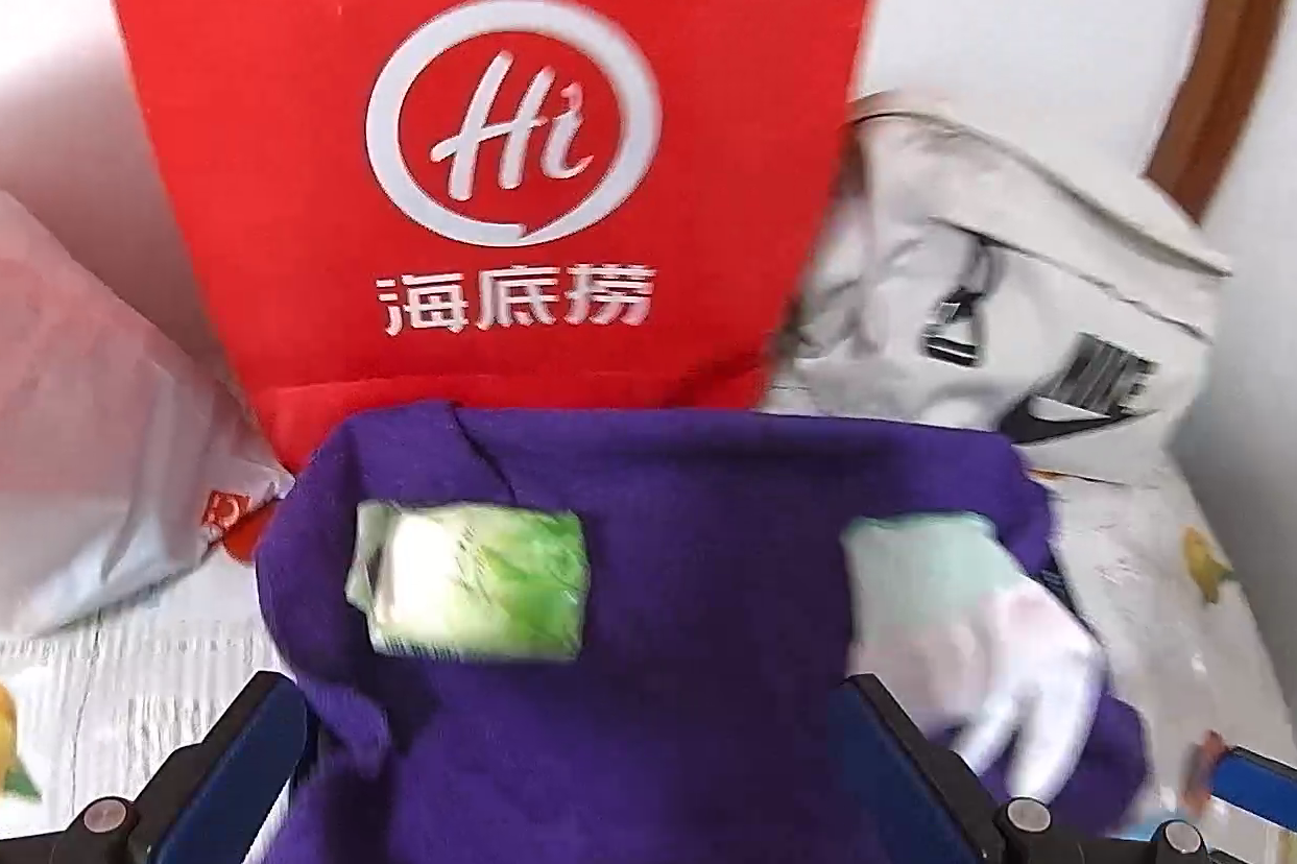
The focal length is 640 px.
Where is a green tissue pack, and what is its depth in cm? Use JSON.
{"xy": [471, 593], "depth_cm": 22.0}
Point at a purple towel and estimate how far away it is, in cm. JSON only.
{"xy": [630, 763], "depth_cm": 21.3}
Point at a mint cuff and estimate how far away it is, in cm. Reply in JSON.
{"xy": [931, 559], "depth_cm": 23.1}
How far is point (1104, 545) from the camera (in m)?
0.288
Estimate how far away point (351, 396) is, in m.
0.247
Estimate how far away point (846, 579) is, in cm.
25.8
